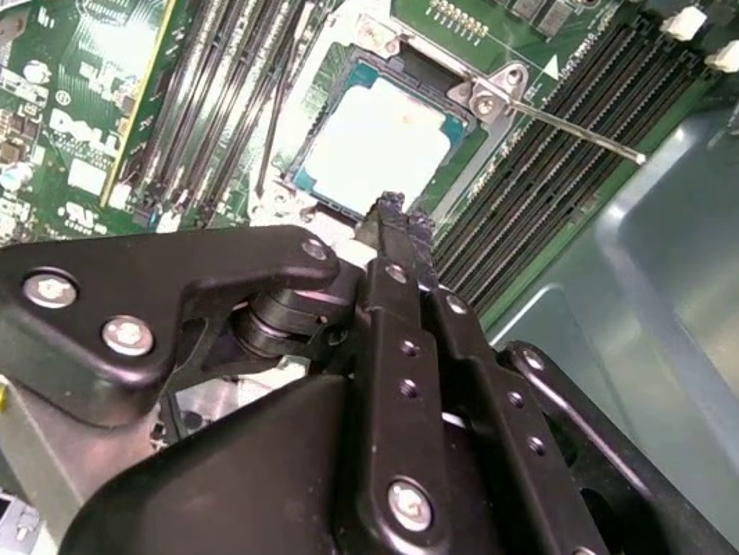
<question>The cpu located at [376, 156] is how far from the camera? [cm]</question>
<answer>20</answer>
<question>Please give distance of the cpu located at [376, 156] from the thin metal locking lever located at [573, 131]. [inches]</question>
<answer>3</answer>
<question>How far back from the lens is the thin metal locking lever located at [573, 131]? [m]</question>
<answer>0.16</answer>
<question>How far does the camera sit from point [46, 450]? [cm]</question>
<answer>6</answer>
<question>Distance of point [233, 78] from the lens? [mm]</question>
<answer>191</answer>
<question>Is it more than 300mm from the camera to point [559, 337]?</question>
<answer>no</answer>
